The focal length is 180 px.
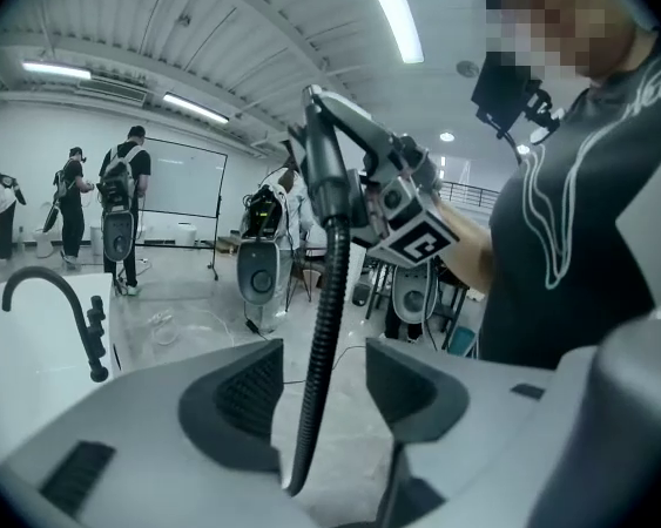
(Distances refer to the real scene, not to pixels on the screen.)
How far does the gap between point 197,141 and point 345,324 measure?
169.61 inches

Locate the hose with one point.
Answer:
[318, 363]

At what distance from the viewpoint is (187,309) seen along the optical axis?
1.315 meters

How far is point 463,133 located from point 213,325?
12.418 ft

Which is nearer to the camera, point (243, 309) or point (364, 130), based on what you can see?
point (364, 130)

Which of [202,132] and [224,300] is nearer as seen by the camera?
[224,300]

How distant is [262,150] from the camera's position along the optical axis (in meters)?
3.502

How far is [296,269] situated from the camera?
2803 millimetres

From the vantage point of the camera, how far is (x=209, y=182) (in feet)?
5.923

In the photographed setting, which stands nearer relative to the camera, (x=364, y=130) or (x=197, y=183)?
(x=364, y=130)

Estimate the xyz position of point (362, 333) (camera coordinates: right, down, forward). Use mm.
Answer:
(314, 694, 1687)

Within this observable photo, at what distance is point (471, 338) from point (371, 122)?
2.033 meters

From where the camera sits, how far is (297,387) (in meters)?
0.965

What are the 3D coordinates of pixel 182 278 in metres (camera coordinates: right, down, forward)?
(-1.796, 0.202, 1.773)

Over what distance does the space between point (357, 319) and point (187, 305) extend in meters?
1.748

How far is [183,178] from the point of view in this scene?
1.588m

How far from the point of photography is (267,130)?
2.888 meters

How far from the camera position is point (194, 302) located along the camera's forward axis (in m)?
1.446
